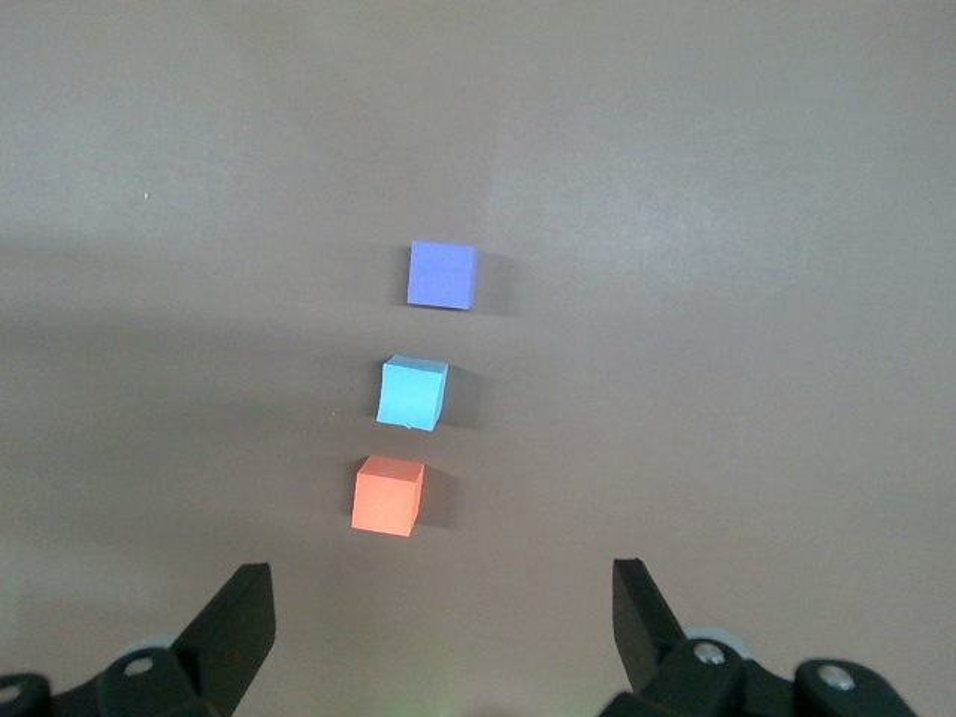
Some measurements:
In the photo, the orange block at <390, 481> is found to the left of the gripper.
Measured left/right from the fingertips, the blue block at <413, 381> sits 5.3cm left.
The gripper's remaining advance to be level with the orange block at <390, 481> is 42.5cm.
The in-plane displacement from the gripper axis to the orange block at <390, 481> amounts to 8.0cm left and 11.5cm down.
